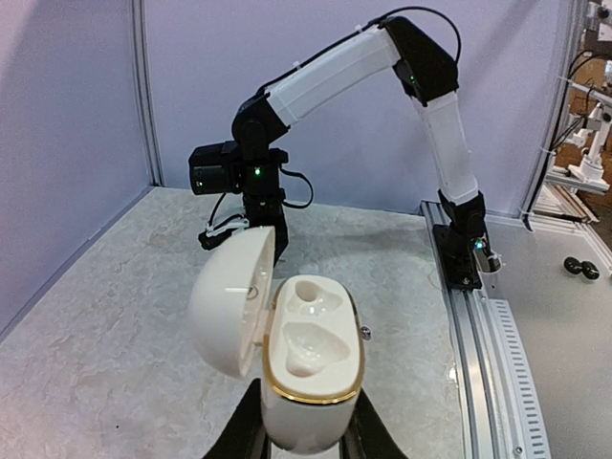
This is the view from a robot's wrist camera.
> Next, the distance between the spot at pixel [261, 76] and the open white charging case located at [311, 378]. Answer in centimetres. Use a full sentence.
The distance separating the spot at pixel [261, 76] and the open white charging case located at [311, 378] is roughly 73.6 cm.
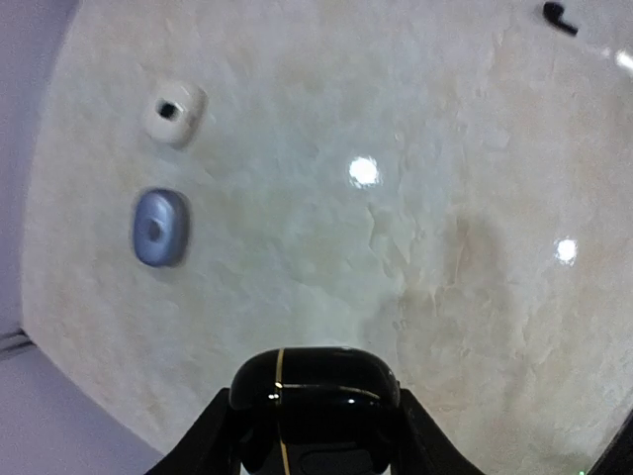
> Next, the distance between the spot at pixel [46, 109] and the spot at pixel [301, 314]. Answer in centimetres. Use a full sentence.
The distance separating the spot at pixel [46, 109] and the spot at pixel [301, 314] is roughly 41.0 cm.
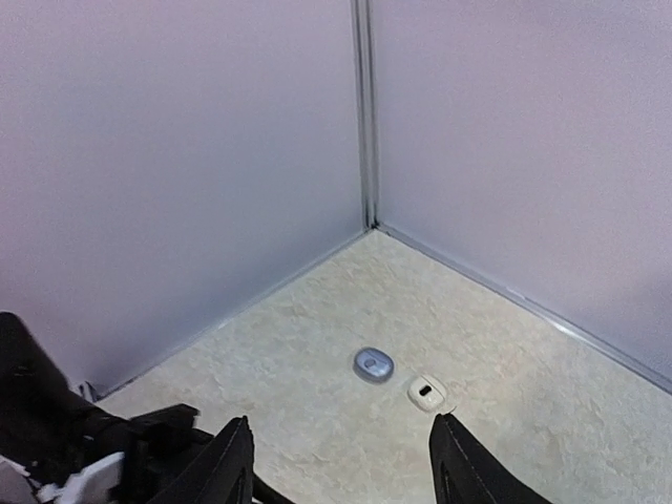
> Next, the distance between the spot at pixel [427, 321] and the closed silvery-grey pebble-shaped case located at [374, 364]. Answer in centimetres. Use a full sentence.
The distance separating the spot at pixel [427, 321] and the closed silvery-grey pebble-shaped case located at [374, 364] is roughly 14.2 cm.
